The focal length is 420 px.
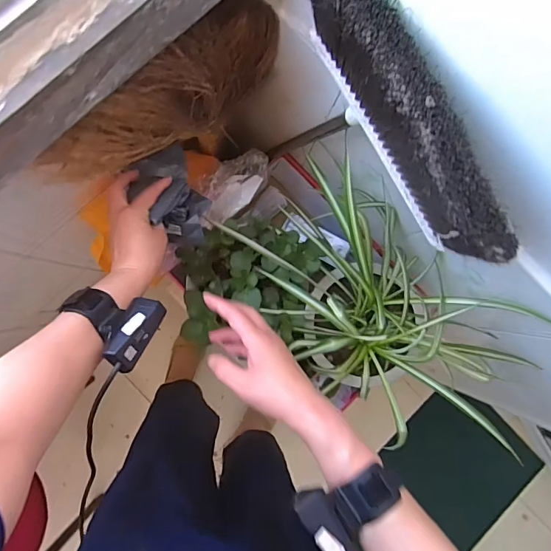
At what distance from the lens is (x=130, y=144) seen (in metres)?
0.47

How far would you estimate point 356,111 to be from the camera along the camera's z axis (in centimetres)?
40.2

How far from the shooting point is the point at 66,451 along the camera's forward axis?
1.28 meters

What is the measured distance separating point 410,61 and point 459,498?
5.253 ft

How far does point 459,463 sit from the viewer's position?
4.973 feet

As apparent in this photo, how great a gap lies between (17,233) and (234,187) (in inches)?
14.16

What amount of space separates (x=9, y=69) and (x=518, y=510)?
1.95 metres

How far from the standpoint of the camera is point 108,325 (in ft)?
1.36

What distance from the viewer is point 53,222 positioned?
2.316 feet

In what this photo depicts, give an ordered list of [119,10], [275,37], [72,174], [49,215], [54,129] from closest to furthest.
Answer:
1. [119,10]
2. [54,129]
3. [72,174]
4. [275,37]
5. [49,215]

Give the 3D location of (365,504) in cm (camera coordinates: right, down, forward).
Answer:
(7.4, 18.9, 36.3)

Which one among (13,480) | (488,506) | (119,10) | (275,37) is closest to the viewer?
(13,480)

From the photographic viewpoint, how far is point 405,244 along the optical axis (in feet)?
2.23

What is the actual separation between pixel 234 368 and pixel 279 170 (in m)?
0.55

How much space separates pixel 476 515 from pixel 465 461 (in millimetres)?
184

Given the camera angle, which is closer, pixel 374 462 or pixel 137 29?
pixel 137 29

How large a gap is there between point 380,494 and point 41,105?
42.1 cm

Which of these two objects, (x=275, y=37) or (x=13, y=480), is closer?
(x=13, y=480)

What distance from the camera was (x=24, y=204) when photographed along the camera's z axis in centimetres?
65.4

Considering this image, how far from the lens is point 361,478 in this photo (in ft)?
1.21

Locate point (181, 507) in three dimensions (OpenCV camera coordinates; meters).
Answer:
(-0.121, 0.295, 0.552)

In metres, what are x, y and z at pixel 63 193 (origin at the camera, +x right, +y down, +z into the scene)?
(-0.346, -0.135, 0.676)

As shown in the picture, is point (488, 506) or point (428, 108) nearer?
point (428, 108)
